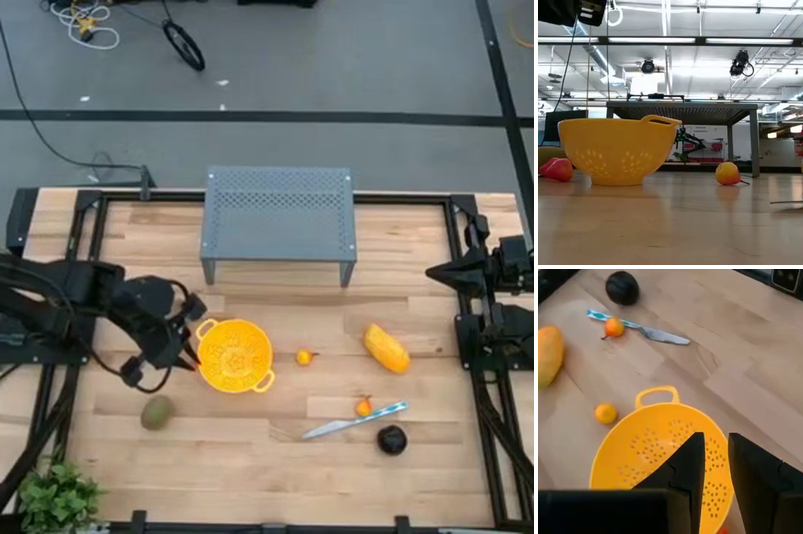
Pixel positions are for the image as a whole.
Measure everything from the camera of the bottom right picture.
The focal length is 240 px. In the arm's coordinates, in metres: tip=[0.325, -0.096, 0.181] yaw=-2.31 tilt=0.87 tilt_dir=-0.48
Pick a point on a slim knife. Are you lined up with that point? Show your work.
Slim knife: pixel (642, 331)
Where the gripper would land, going straight down: (754, 493)
Gap right in the picture ≈ -0.153 m
Gap up in the picture ≈ 0.263 m
Picture right, in the arm's axes = (cos(yaw), sin(yaw)) = (cos(-2.31), sin(-2.31)) = (-0.674, -0.739)
Picture up, in the arm's axes = (-sin(yaw), cos(yaw)) = (0.739, -0.674)
Move = gap right × picture right + gap up × picture up = -0.153 × (-0.674, -0.739) + 0.263 × (0.739, -0.674) = (0.297, -0.064) m
New position = tip + move = (0.325, -0.096) + (0.297, -0.064) = (0.622, -0.160) m
Length of the move = √(0.297² + (-0.064)²) = 0.304 m
Lined up (within 0.02 m)? 0.304 ≥ 0.02, so no
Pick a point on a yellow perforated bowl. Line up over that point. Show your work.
Yellow perforated bowl: pixel (648, 443)
Where the gripper would land, going straight down: (754, 493)
Gap right in the picture ≈ -0.118 m
Gap up in the picture ≈ 0.059 m
Picture right, in the arm's axes = (cos(yaw), sin(yaw)) = (cos(-2.31), sin(-2.31)) = (-0.674, -0.739)
Picture up, in the arm's axes = (-sin(yaw), cos(yaw)) = (0.739, -0.674)
Move = gap right × picture right + gap up × picture up = -0.118 × (-0.674, -0.739) + 0.059 × (0.739, -0.674) = (0.123, 0.047) m
New position = tip + move = (0.325, -0.096) + (0.123, 0.047) = (0.448, -0.049) m
Length of the move = √(0.123² + 0.047²) = 0.132 m
Lined up to begin with (within 0.02 m)? 0.132 ≥ 0.02, so no
